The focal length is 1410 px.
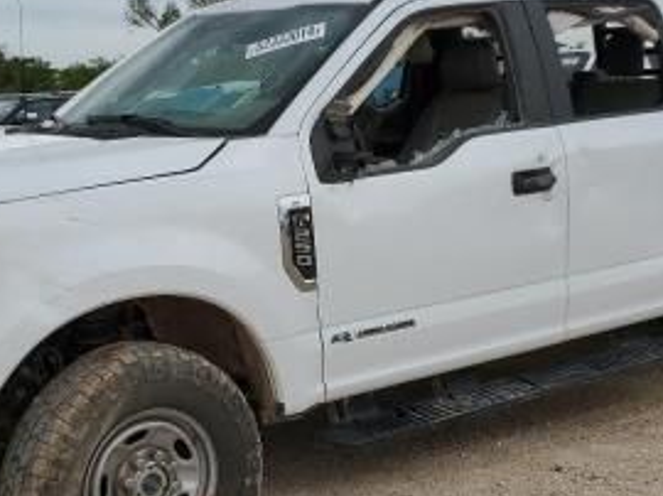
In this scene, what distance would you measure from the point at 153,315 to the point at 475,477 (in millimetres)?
1508

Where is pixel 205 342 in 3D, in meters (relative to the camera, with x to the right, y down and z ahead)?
(-0.46, 0.34, 5.13)

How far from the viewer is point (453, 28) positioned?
5829mm

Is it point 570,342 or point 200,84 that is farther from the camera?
point 570,342

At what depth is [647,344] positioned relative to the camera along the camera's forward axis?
6.34 meters

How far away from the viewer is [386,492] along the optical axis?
5.51m

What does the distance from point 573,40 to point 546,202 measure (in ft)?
3.27

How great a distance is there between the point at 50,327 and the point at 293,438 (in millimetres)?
2192

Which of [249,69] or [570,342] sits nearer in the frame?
[249,69]

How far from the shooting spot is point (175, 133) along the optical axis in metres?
5.05

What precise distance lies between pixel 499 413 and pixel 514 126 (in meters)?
1.59

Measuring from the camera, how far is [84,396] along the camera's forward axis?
14.3ft

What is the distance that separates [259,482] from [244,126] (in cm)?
125

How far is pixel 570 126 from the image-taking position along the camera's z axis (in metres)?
5.75

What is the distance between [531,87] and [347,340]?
4.57ft

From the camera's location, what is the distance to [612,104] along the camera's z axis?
6.25 m

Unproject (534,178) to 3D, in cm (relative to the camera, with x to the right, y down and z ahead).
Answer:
(80, -27, 556)

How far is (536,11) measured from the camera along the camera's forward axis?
586 centimetres

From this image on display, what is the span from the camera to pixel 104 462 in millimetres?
4467

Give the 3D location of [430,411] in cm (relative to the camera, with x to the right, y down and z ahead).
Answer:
(38, 63, 542)
